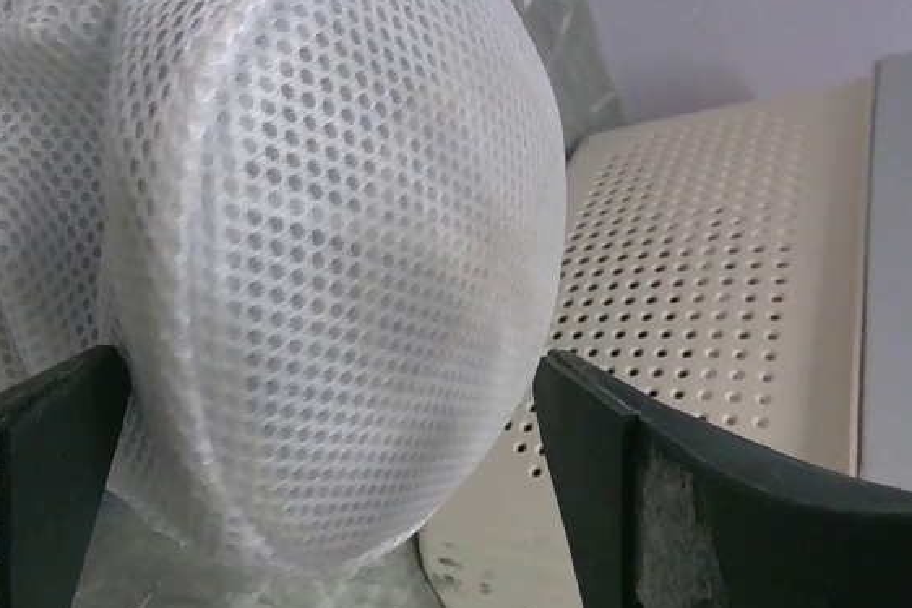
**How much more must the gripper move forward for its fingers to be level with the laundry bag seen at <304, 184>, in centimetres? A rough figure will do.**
about 1 centimetre

